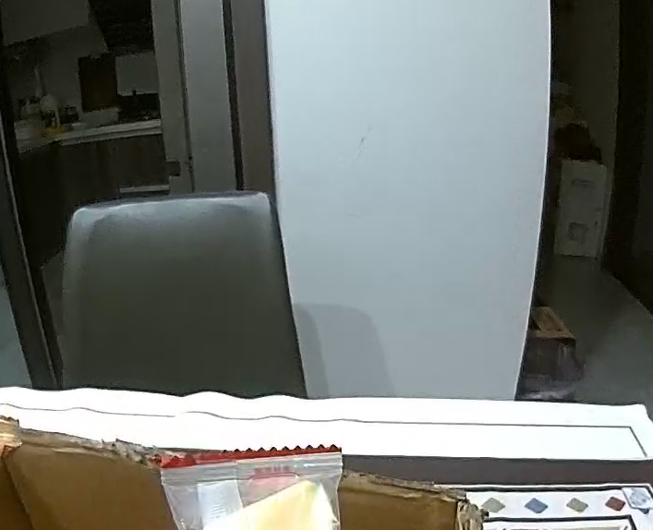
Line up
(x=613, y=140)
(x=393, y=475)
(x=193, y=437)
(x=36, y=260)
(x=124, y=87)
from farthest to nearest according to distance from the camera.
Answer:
1. (x=124, y=87)
2. (x=613, y=140)
3. (x=36, y=260)
4. (x=193, y=437)
5. (x=393, y=475)

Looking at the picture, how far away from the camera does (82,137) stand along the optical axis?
3.181 meters

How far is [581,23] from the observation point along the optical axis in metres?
3.178

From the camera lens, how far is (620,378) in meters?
1.985

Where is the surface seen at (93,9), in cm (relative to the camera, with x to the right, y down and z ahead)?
(-134.6, -165.9, 308.6)

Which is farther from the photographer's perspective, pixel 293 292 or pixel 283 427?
pixel 293 292

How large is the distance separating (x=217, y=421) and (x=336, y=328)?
0.862 metres

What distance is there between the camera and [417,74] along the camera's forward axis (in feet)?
3.789

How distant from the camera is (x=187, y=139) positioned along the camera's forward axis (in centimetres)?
146.7

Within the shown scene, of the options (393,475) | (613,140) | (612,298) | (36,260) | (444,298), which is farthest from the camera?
(613,140)

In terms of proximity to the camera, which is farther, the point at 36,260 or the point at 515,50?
the point at 36,260

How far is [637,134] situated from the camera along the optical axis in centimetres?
282.2

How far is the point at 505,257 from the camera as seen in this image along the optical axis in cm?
128.3

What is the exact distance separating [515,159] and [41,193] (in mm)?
2859

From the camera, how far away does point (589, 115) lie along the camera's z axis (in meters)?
3.229

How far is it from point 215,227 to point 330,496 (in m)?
0.835

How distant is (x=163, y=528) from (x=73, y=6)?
3.634 m

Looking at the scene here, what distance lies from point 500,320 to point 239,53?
848mm

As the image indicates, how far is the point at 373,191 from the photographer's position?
1.246 meters

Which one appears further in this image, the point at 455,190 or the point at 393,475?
the point at 455,190

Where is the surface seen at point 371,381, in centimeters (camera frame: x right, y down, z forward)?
(11.5, 28.9, 140.6)

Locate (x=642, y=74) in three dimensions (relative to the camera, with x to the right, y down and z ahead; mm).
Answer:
(1730, -1142, 2693)

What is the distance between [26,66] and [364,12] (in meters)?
3.095
